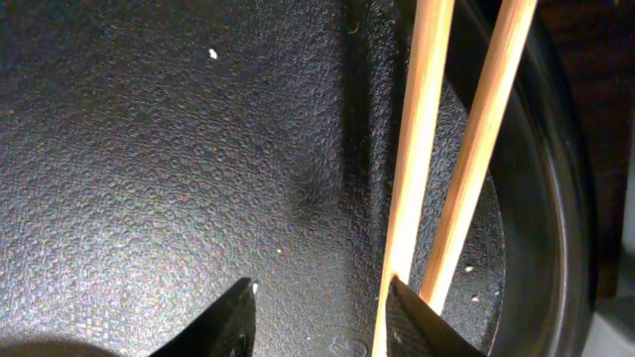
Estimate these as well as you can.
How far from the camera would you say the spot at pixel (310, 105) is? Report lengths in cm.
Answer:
9.4 centimeters.
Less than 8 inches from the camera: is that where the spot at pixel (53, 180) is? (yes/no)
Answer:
Yes.
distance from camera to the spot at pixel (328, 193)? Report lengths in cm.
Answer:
10.6 centimeters.
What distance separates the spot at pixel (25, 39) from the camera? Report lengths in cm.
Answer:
9.0 centimeters.
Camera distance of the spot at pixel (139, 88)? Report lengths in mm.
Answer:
94 millimeters.
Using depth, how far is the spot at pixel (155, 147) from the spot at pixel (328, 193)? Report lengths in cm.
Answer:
5.7 centimeters.
